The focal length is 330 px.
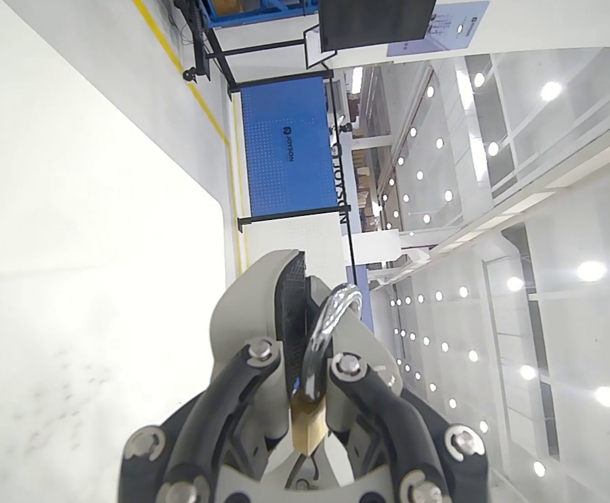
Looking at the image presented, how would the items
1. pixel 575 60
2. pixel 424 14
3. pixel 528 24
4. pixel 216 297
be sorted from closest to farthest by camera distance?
pixel 216 297 → pixel 424 14 → pixel 528 24 → pixel 575 60

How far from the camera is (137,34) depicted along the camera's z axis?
1783 mm

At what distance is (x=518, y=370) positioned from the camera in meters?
5.66

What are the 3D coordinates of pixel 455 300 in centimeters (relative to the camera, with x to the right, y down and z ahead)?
(341.3, 111.3, 716.1)

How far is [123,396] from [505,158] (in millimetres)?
6849

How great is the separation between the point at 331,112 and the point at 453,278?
5.12 metres

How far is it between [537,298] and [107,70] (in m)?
6.42

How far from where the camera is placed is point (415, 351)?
26.546 feet

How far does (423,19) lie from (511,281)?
5.04m

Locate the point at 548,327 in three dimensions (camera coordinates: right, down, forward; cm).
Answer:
(408.8, 125.6, 512.2)

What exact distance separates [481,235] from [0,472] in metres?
7.21

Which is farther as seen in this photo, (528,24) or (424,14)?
(528,24)

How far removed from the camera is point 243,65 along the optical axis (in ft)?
11.26

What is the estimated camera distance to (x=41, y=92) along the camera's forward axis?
0.940 feet

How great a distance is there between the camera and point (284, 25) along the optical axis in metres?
3.06

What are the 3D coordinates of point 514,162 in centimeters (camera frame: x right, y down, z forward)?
(364.2, -154.5, 559.2)

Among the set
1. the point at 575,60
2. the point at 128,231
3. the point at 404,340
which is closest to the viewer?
the point at 128,231

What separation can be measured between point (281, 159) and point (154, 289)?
3213 mm

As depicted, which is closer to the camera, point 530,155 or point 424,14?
point 424,14

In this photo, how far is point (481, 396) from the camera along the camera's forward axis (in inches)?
255.80

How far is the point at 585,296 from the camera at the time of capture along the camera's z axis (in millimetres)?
4564

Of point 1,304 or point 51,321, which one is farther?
point 51,321

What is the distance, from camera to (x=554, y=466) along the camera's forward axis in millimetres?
4888
